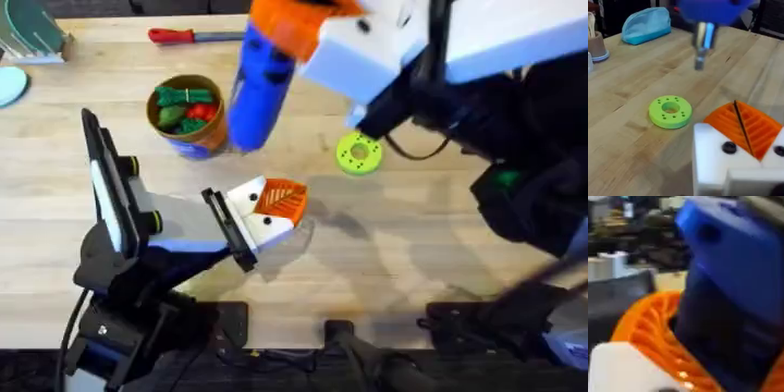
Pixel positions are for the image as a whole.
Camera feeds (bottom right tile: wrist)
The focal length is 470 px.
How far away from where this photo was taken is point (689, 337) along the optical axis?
165 millimetres

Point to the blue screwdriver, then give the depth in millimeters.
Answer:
(738, 284), 154 millimeters

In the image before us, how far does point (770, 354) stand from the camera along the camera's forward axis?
160mm

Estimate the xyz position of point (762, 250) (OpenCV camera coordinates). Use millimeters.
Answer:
(24, -14, 148)

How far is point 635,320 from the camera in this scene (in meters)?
0.169

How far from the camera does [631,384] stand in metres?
0.138

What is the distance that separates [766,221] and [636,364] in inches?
2.37

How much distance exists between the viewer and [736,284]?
0.154m

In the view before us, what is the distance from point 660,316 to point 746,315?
32 millimetres

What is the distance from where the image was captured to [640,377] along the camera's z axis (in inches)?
5.54

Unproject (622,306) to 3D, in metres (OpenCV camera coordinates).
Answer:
(-0.296, 0.056, 2.280)

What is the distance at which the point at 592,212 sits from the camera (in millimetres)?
5348

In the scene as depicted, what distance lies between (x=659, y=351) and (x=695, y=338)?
15 mm

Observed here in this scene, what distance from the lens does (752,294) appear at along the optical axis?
0.154m
